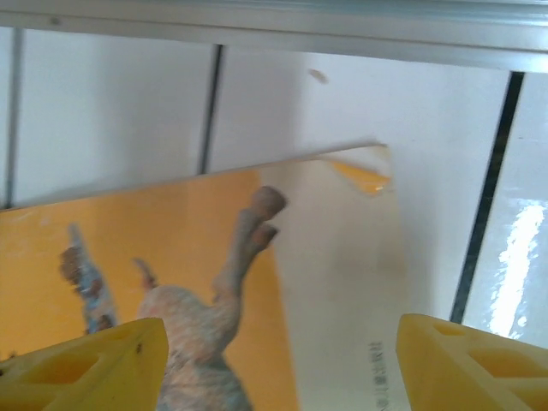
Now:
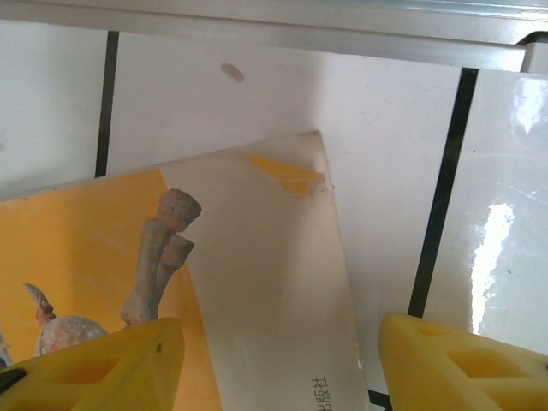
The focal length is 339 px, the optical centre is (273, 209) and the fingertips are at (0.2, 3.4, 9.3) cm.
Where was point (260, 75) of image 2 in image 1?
[342, 79]
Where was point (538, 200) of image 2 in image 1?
out of view
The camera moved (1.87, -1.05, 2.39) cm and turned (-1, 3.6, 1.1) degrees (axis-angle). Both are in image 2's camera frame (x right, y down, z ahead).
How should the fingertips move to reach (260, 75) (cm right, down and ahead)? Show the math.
Same point in image 1: (342, 79)
Lens distortion: small
Without the rotation = (342, 79) rotated by (1, -3.6, -1.1) degrees = (318, 72)
Parallax in x = 318 - 260 = 58 px
Pixels from centre = 318 - 273 = 45 px
Depth = (focal length * move right - pixels from centre * move ahead) / parallax = (339 * 1.87 - 45 * 2.39) / 58 = (633.93 - 107.55) / 58 = 526.38 / 58 = 9.1 cm
Right of the camera = (x - centre x) * depth / focal length = (260 - 273) * 9.1 / 339 = -0.3 cm
Down from the camera = (y - centre y) * depth / focal length = (75 - 209) * 9.1 / 339 = -3.6 cm
From the fingertips = (right, down, depth) - fingertips = (-0.3, -3.6, 9.1) - (0.2, 3.4, 9.3) = (-0.5, -7.0, -0.2) cm
Would closing now pinch that exact spot? no
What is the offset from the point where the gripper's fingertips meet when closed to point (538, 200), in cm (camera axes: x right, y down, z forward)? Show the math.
Same point in image 1: out of view, so can't triangulate
Depth by eye ≈ 8.0 cm
Right of the camera = (x - centre x) * depth / focal length = (538 - 273) * 8.0 / 339 = 6.3 cm
Down from the camera = (y - centre y) * depth / focal length = (200 - 209) * 8.0 / 339 = -0.2 cm
From the fingertips = (right, down, depth) - fingertips = (6.3, -0.2, 8.0) - (0.2, 3.4, 9.3) = (6.1, -3.6, -1.3) cm
Would closing now pinch that exact spot? no
